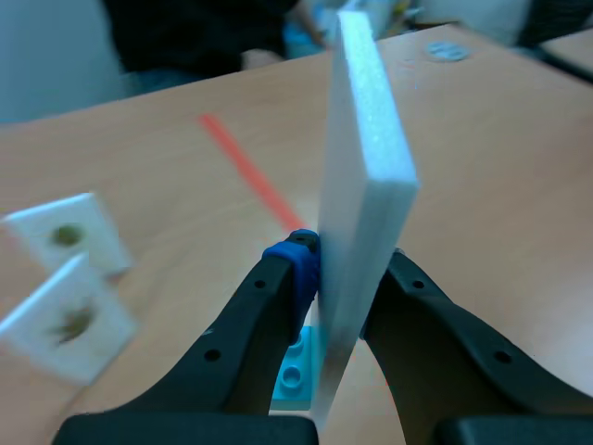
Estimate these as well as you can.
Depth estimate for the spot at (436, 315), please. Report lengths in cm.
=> 7.6 centimetres.
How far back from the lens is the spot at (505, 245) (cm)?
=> 36.8 centimetres.
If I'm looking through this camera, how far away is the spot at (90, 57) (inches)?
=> 32.6 inches.
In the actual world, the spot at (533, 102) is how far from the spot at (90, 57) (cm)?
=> 90.9 centimetres.
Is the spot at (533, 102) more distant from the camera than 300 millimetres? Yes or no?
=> Yes.
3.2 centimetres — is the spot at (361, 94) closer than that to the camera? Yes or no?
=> No.
